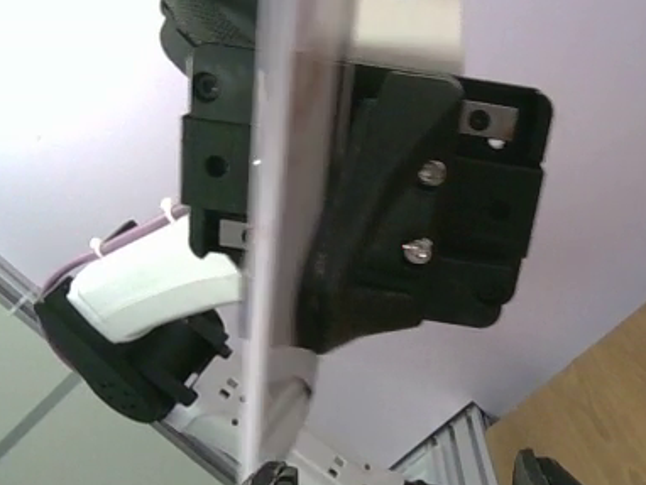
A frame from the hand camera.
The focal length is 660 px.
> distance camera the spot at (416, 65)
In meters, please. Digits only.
0.180
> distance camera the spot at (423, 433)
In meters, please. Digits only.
0.876
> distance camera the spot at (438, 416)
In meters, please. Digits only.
0.865
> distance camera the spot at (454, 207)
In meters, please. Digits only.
0.182
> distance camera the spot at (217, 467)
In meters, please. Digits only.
0.902
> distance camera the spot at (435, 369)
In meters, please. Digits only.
0.843
